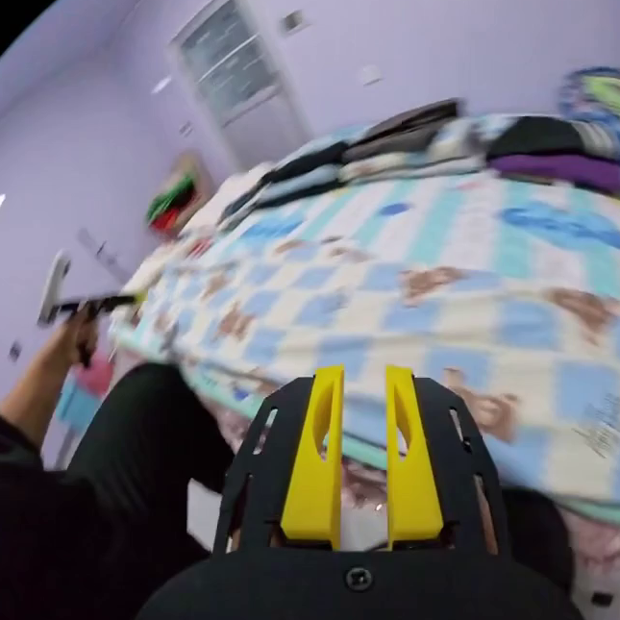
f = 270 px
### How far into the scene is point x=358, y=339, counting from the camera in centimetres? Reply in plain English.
As far as I can tell, point x=358, y=339 is 36.7 cm from the camera.

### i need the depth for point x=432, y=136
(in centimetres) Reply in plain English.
The distance from the camera to point x=432, y=136 is 66.6 cm.

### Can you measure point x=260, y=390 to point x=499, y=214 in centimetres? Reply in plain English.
From point x=260, y=390 to point x=499, y=214 it is 57.4 cm.

